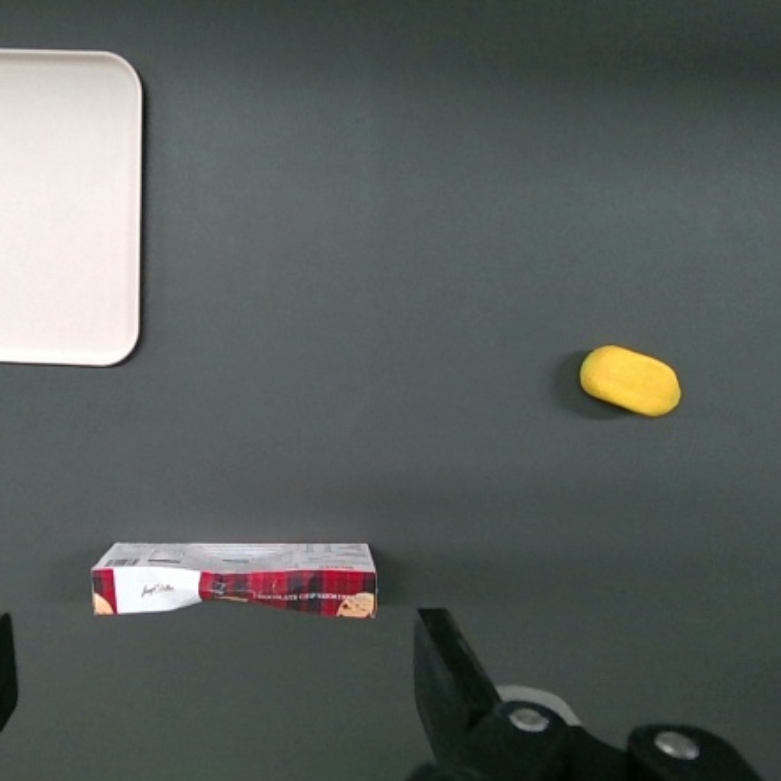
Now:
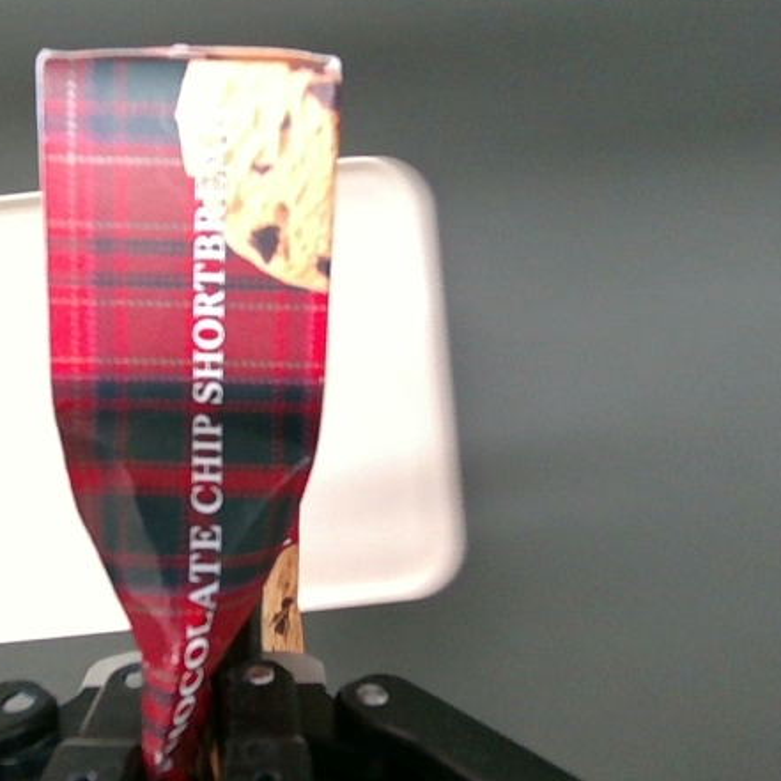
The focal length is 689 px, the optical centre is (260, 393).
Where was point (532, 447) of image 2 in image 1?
[225, 286]
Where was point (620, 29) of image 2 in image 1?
out of view
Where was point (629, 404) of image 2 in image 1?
[297, 267]
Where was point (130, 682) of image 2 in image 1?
on the gripper
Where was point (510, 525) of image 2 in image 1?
[202, 339]
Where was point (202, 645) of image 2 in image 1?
moved
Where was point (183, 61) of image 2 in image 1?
moved
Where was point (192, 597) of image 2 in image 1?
moved
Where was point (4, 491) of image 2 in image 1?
out of view
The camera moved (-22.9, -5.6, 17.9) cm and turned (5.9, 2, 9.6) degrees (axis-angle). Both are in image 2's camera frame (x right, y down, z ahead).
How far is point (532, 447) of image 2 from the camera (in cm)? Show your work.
In image 1: (225, 286)
Lens distortion: small
Corrected for the turn = (225, 286) rotated by (-5.9, -2, -9.6) degrees = (190, 367)
Shift in x = 190 - 532 = -342 px
Pixels from centre = 190 - 260 = -70 px
Depth = (focal length * move right - pixels from centre * move ahead) / shift = (689 * (-22.9) - (-70) * 17.9) / (-342) = (-15778.1 - (-1253)) / (-342) = -14525.1 / (-342) = 42.5 cm
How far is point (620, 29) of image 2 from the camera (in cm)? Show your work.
In image 1: out of view, so can't triangulate
Depth by eye ~ 41.0 cm
